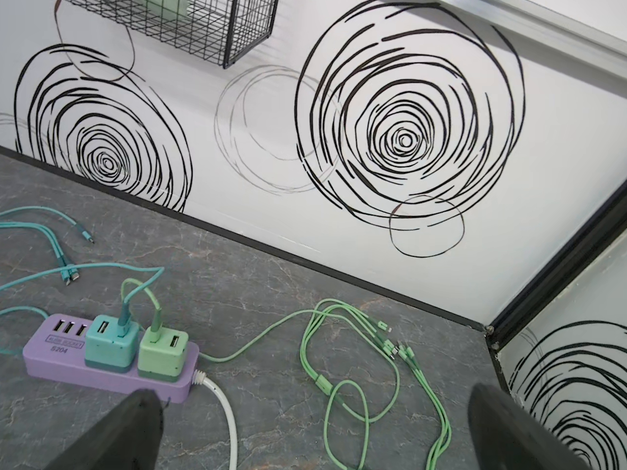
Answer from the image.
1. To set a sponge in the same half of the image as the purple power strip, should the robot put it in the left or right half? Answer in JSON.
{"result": "left"}
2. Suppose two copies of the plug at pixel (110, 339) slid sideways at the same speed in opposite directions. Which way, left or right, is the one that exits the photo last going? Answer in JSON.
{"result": "right"}
